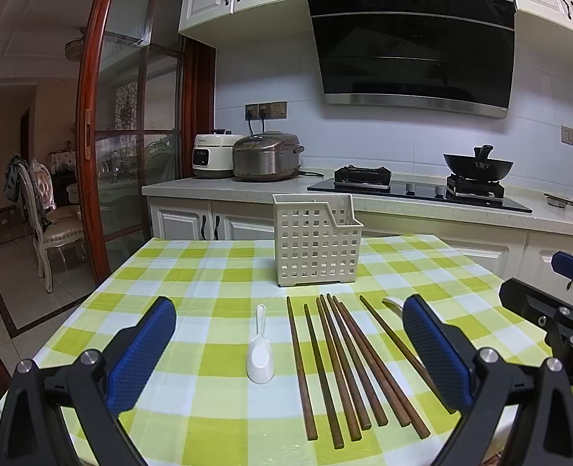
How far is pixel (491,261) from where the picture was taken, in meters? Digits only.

0.680

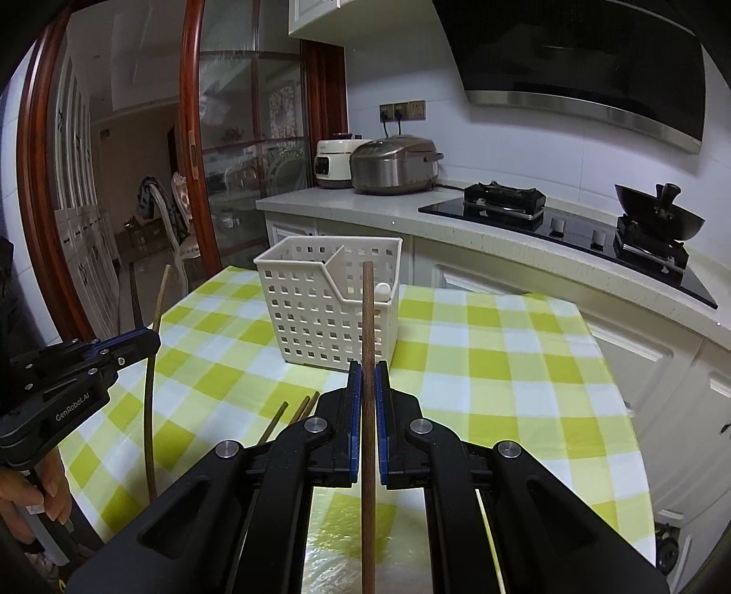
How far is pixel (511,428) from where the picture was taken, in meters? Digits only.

0.252

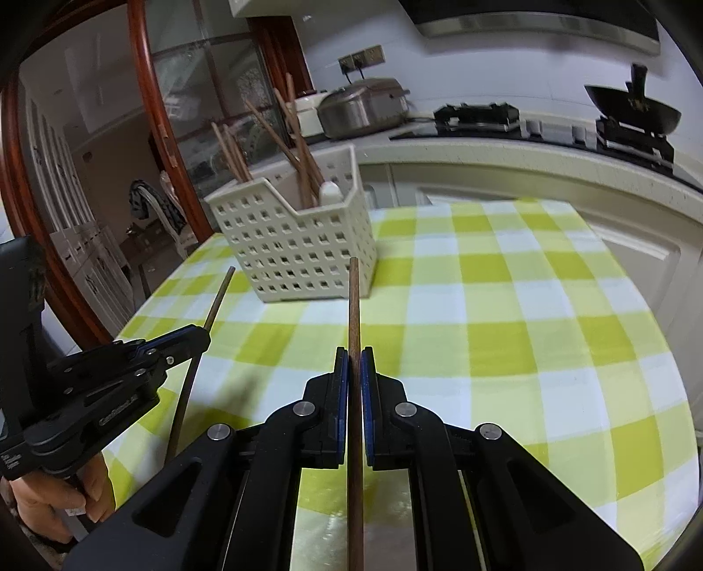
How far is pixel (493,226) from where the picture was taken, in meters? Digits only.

0.348

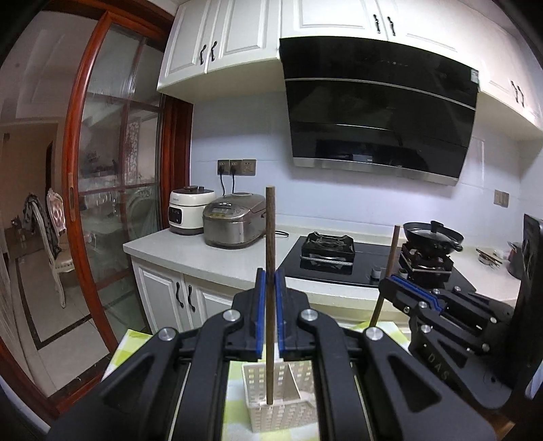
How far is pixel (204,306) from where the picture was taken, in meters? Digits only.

0.780

